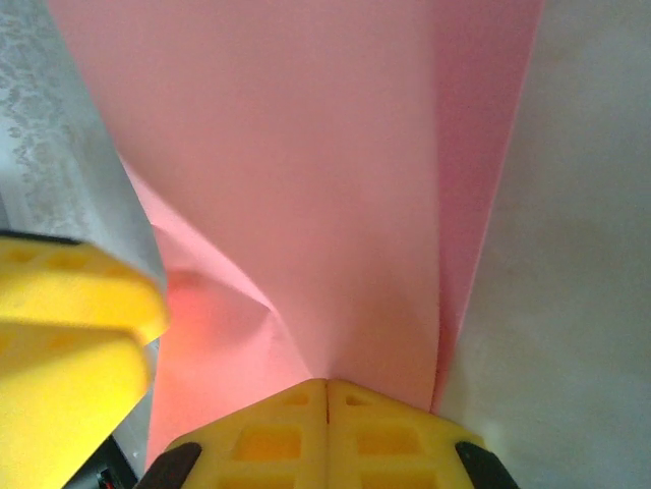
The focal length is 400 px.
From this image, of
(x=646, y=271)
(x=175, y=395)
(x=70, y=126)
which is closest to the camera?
(x=646, y=271)

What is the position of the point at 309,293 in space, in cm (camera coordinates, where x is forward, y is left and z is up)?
(8.8, 0.3, -1.0)

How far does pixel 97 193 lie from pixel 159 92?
3.84 inches

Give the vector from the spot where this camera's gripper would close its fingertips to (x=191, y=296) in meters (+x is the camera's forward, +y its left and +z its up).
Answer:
(0.032, 0.043, 0.020)

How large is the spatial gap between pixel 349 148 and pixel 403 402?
4.9cm

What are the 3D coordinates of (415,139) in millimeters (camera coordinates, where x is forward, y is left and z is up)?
(60, -14, 17)

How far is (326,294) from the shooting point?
0.084 meters

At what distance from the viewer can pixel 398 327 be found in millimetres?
73

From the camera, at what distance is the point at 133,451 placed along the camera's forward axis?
30.3 centimetres

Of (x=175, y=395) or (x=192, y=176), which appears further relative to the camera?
(x=175, y=395)

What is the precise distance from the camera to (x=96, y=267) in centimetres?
11.1

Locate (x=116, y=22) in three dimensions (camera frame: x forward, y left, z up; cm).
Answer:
(11.8, 6.2, 6.7)

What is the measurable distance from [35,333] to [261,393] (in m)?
0.058

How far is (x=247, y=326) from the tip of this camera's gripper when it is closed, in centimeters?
3.0

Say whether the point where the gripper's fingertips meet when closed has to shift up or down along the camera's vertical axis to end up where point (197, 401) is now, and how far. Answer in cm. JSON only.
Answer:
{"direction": "down", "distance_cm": 1.9}

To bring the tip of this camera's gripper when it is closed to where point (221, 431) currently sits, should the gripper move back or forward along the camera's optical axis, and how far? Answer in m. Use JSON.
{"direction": "back", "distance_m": 0.026}

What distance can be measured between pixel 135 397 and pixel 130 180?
83 millimetres

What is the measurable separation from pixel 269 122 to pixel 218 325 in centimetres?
6.4

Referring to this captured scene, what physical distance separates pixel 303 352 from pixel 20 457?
5.7cm

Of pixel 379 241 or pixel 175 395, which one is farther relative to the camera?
pixel 175 395

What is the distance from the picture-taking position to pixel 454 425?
6.8cm

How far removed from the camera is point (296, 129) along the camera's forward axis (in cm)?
7.7

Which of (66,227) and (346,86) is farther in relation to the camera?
(66,227)

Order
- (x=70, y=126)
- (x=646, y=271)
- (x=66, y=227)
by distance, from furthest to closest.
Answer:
(x=66, y=227) → (x=70, y=126) → (x=646, y=271)

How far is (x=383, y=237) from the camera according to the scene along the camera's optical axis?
7.0 cm

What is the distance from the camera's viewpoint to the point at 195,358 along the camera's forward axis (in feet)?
0.434

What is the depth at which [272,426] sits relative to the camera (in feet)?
0.230
